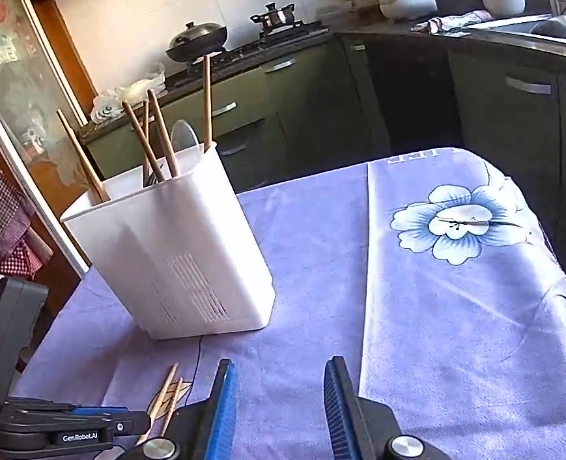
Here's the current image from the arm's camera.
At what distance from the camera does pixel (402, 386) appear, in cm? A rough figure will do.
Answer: I'd say 25 cm.
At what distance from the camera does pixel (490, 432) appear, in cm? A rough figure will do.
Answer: It's 20 cm away.
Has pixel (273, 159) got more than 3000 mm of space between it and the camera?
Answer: no
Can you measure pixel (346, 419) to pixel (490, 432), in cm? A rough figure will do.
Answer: It comes to 17 cm.
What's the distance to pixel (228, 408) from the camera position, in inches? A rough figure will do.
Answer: Maybe 4 in.
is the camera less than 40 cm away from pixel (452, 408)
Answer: yes
